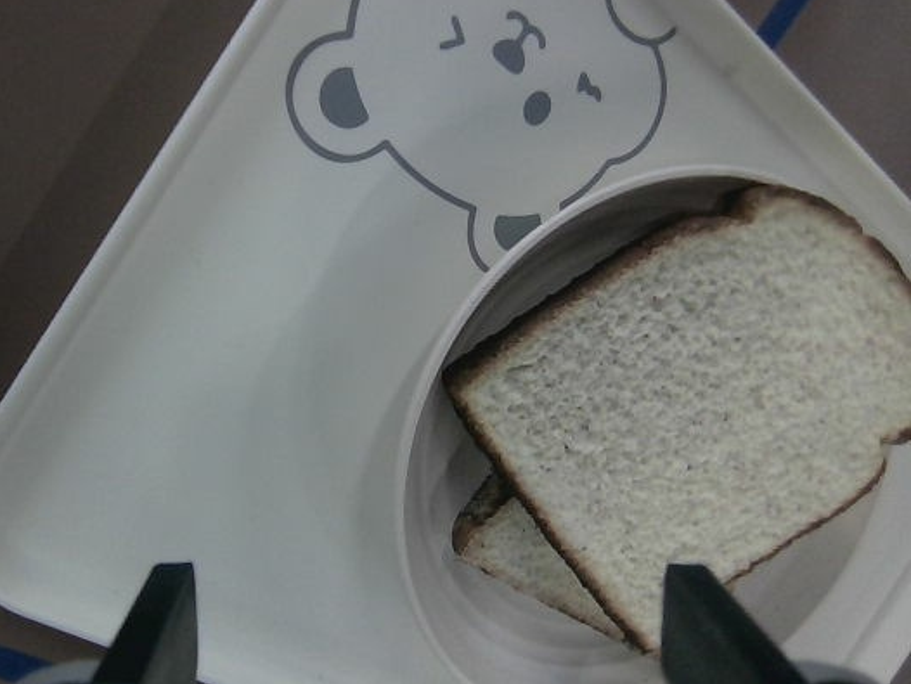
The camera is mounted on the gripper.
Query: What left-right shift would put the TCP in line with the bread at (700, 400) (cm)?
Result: Probably 9.2 cm right.
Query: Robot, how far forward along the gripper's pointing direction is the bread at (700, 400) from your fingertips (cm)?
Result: Something like 8.8 cm.
